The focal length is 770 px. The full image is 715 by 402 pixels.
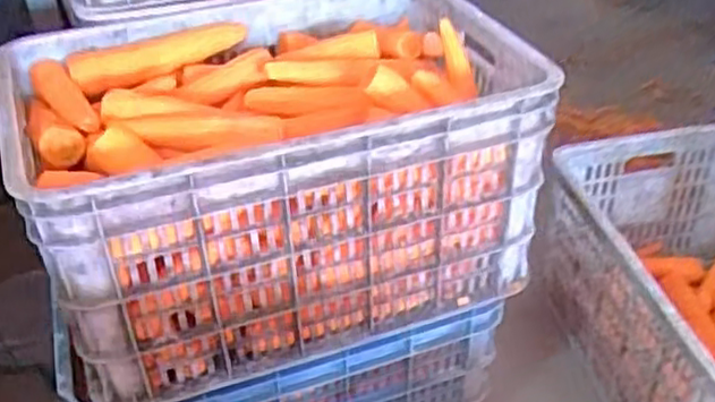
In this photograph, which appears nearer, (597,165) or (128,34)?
(128,34)

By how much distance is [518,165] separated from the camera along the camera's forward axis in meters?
0.812

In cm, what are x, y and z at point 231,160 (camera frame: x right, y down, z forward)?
(-10.8, -3.5, 67.8)

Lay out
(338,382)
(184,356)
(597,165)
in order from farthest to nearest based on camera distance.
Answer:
(597,165) > (338,382) > (184,356)

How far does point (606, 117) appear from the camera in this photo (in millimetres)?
1794

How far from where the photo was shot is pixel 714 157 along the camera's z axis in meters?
1.252

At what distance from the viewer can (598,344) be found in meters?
1.121

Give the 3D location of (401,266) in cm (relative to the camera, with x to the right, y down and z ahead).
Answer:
(4.8, 7.2, 83.5)

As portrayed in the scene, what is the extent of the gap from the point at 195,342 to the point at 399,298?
22.6 centimetres

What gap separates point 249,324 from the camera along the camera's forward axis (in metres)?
0.793

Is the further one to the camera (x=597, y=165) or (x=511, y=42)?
(x=597, y=165)

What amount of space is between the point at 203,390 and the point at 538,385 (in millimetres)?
551

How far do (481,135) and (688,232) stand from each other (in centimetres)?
72.8

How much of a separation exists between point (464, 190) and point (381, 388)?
0.294m

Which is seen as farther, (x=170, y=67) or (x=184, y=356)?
(x=170, y=67)

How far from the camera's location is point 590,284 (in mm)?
1126

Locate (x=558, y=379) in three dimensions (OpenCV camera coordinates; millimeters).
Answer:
(301, 268, 1132)

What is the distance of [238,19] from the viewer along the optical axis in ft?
3.283

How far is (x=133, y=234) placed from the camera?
27.08 inches

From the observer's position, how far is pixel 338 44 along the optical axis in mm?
924

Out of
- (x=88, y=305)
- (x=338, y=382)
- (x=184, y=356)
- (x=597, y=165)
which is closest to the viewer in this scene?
(x=88, y=305)

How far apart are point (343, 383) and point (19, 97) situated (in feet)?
1.614

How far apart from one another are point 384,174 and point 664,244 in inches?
31.14
